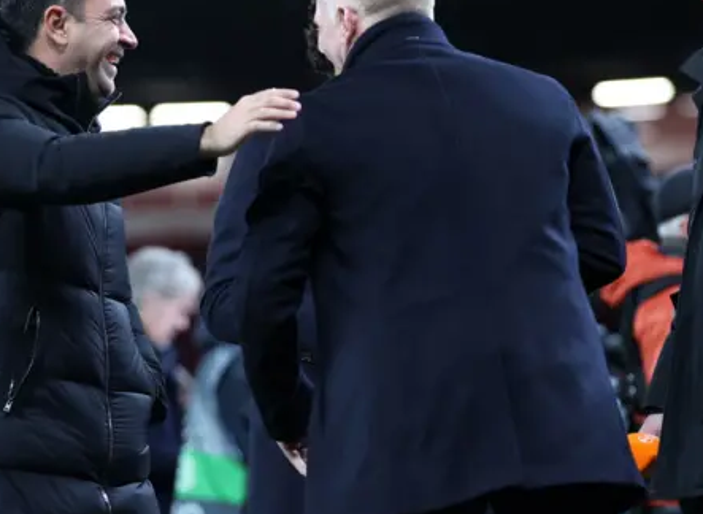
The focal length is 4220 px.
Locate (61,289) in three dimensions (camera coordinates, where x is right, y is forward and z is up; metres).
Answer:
(-0.60, 8.78, -0.07)

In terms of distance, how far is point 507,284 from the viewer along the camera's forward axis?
7627mm

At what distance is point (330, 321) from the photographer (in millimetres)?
7739

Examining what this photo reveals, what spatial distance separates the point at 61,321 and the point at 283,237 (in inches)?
46.3

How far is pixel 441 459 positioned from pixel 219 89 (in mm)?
32513

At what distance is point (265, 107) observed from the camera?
7900mm

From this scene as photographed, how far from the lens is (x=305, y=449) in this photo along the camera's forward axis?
335 inches

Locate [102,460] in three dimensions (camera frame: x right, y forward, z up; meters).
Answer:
(-0.52, 8.82, -0.43)

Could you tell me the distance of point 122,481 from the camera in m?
9.01

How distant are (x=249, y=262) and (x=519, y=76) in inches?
25.9

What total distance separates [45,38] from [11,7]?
0.39 feet

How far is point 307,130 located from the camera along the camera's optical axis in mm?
7697

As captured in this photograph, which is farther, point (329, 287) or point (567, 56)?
point (567, 56)

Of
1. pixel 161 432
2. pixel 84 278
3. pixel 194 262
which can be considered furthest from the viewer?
pixel 194 262

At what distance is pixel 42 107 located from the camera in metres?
8.97

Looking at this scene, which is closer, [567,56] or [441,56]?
[441,56]

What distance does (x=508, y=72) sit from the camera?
8022mm

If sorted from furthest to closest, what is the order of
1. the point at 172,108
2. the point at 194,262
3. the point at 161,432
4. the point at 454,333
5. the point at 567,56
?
the point at 194,262 → the point at 172,108 → the point at 567,56 → the point at 161,432 → the point at 454,333

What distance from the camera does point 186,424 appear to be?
17.4m

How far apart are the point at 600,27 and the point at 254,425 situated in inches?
903

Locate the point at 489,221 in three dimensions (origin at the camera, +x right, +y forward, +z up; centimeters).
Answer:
(25, 768, 6)

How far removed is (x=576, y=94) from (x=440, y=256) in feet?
90.0

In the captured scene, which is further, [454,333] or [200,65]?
[200,65]
